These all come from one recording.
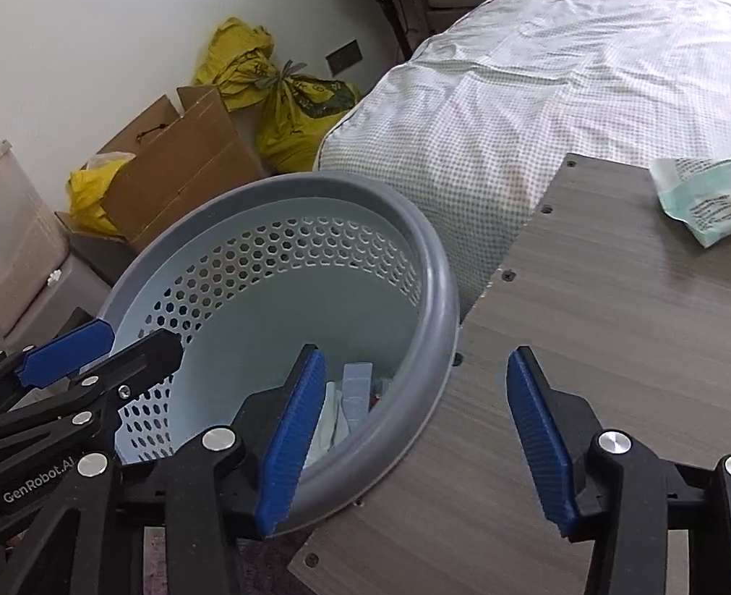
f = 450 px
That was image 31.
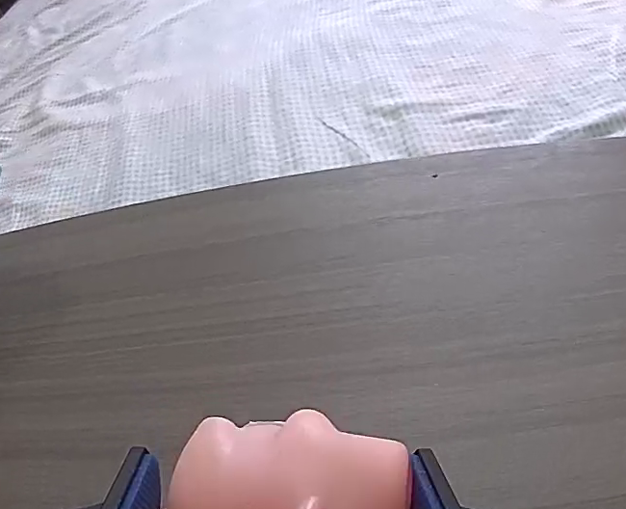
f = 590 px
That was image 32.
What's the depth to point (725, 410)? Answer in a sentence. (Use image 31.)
From where the picture was taken, point (725, 410) is about 0.148 metres away.
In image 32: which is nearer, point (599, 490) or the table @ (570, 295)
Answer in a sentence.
When point (599, 490) and the table @ (570, 295) are compared by distance to the camera, the closer is point (599, 490).
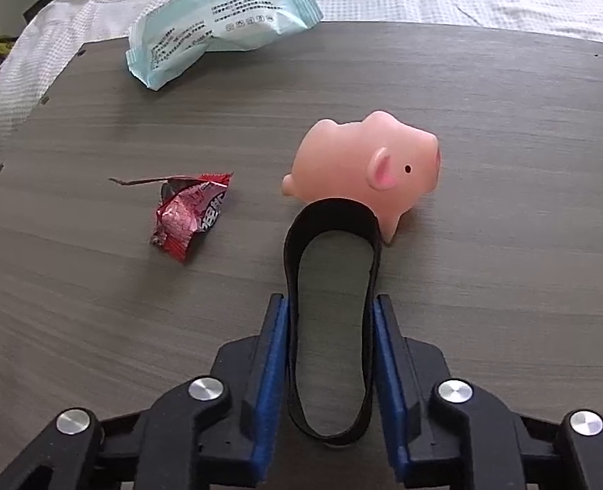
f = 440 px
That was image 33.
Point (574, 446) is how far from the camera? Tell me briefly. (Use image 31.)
Measured from the camera, point (574, 446) is 0.076 metres away.
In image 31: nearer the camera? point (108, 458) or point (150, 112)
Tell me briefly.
Depth-wise, of point (108, 458) and point (150, 112), the nearer is point (108, 458).
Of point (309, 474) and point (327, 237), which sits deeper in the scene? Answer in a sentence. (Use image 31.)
Seen from the camera, of point (309, 474) and point (327, 237) the further one is point (327, 237).
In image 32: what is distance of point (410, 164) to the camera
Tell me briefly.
The distance between the lens and point (410, 164) is 0.245 metres.
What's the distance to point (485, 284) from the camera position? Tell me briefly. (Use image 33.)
Point (485, 284) is at a depth of 0.130 metres.
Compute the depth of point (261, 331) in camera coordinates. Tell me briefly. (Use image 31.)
The picture puts point (261, 331) at a depth of 0.427 metres.
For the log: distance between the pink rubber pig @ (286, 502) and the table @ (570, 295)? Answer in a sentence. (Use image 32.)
The actual distance between the pink rubber pig @ (286, 502) and the table @ (570, 295) is close to 0.130 metres.
